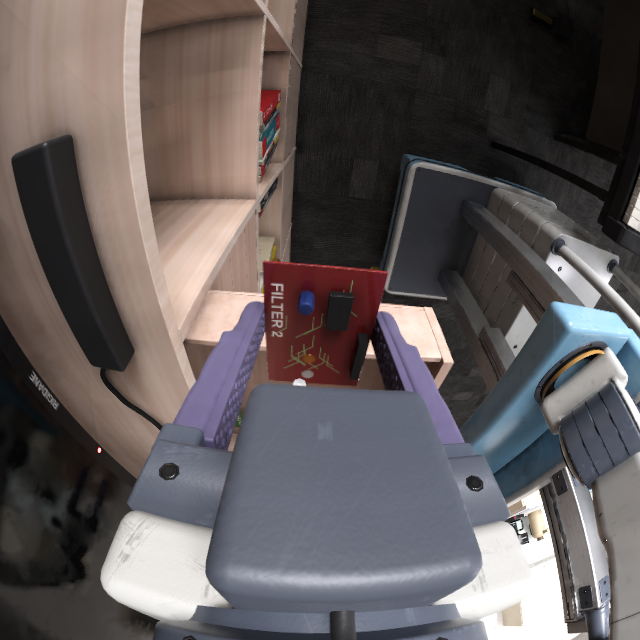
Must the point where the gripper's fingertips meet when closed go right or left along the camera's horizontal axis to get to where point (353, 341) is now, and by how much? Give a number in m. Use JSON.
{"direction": "right", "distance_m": 0.020}

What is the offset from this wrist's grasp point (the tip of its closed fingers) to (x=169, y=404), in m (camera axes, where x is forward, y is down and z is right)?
(0.105, 0.088, -0.156)

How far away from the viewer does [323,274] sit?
14.0 cm

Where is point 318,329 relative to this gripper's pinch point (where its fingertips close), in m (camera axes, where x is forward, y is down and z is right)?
(-0.005, 0.005, 0.000)

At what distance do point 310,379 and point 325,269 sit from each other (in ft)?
0.276

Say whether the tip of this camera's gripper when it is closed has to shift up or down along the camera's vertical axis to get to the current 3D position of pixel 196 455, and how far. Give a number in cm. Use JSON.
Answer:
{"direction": "down", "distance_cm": 3.0}

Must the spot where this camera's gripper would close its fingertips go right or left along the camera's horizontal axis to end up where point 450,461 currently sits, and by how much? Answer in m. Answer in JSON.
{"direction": "right", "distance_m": 0.031}

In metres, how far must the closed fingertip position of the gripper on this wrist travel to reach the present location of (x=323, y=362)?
0.029

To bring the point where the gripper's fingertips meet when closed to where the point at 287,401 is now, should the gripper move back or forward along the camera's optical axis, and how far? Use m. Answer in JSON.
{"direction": "back", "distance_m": 0.123}

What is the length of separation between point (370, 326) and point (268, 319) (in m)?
0.056

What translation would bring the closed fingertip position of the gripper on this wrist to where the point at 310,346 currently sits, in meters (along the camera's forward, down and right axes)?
(0.004, 0.016, -0.005)

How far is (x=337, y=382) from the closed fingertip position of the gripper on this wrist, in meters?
0.051

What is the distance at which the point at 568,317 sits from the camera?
252 millimetres

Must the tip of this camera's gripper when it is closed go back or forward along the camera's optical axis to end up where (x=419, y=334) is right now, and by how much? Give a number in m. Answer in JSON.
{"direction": "forward", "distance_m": 0.104}

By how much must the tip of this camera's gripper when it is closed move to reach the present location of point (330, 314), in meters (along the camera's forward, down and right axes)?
(-0.018, -0.003, 0.006)

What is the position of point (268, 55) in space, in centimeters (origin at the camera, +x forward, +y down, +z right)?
(53.2, -66.8, -13.0)

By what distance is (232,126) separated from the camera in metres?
0.388

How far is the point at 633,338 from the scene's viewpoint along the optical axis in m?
0.262

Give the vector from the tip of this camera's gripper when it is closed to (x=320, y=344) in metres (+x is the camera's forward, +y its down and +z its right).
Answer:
(0.003, 0.014, 0.001)

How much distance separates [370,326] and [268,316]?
0.056 meters
